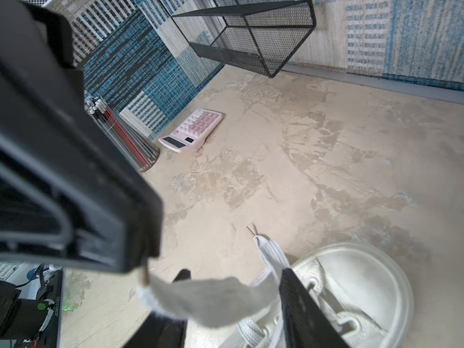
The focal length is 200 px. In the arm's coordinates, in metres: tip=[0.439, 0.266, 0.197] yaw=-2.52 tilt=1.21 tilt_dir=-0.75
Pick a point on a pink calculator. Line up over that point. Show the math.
Pink calculator: at (186, 138)
Going straight down, the gripper lands at: (233, 282)
Error right in the picture ≈ -0.203 m
Error up in the picture ≈ 0.342 m
Picture right, in the arm's axes = (cos(yaw), sin(yaw)) = (cos(-2.52), sin(-2.52)) = (-0.813, -0.582)
Picture up, in the arm's axes = (-sin(yaw), cos(yaw)) = (0.582, -0.813)
Move = error right × picture right + error up × picture up = -0.203 × (-0.813, -0.582) + 0.342 × (0.582, -0.813) = (0.364, -0.160) m
Target = tip + move = (0.439, 0.266) + (0.364, -0.160) = (0.803, 0.106) m
Distance to move = √(0.364² + (-0.160)²) = 0.398 m
Lined up before the move (within 0.02 m)? 0.398 ≥ 0.02, so no
